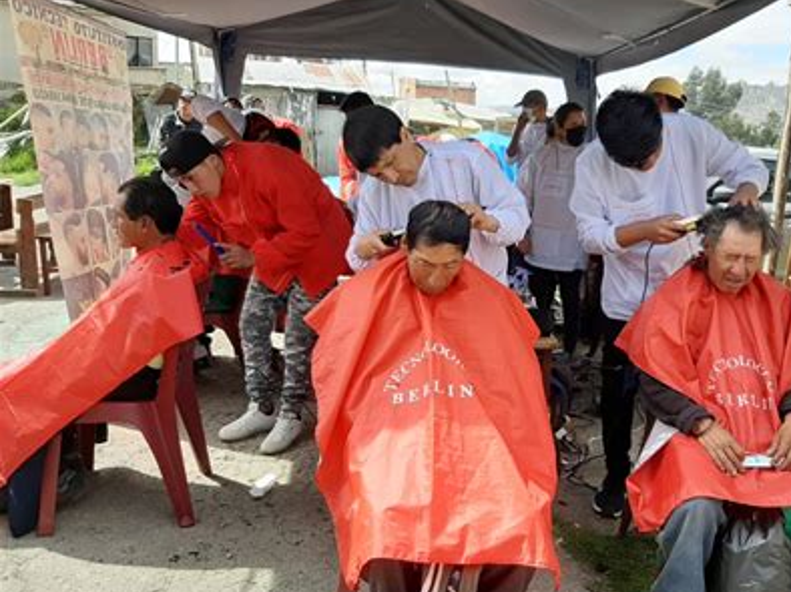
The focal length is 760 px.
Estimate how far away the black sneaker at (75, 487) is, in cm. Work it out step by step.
Opposite edges: (70, 468), (70, 503)
Real span across the view ≈ 12.9 cm
Span in the image = 503 − 468 = 35 px
Depth = focal length × real span / span in the image = 760 × 12.9 / 35 = 280.1 cm
